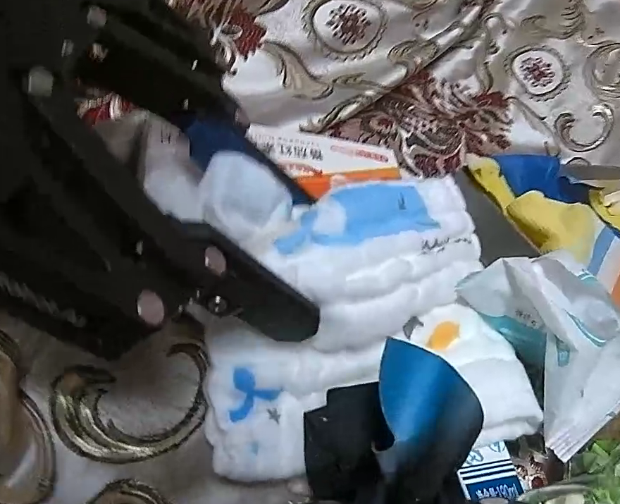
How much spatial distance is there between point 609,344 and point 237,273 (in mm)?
141

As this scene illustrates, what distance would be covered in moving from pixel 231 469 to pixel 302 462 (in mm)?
24

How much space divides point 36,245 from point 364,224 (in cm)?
11.0

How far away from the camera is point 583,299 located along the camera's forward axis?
185 mm

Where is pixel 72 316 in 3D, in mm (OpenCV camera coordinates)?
(-49, 11, 99)

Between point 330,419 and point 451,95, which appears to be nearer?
point 330,419

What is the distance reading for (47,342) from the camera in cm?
15.4

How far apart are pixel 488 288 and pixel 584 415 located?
0.202 ft

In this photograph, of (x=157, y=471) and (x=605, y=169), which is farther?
(x=605, y=169)

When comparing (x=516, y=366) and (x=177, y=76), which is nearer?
(x=177, y=76)

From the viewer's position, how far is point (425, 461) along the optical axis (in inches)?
4.16

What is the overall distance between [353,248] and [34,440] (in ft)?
0.386

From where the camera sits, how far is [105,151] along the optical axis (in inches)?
4.28

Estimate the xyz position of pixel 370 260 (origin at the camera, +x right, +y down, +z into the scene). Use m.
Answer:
(0.020, 0.003, 0.172)

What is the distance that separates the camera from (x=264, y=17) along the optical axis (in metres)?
0.335

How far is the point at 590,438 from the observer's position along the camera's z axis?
165 mm

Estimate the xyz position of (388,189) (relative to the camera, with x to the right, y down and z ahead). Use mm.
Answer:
(28, -23, 190)

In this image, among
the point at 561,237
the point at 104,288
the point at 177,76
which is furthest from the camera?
the point at 561,237

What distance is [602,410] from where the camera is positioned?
16.7 cm

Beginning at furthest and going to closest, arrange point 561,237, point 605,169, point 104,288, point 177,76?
point 605,169
point 561,237
point 177,76
point 104,288

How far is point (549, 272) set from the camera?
0.196 m

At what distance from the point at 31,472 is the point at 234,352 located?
75 mm

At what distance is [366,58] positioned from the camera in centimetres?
38.8
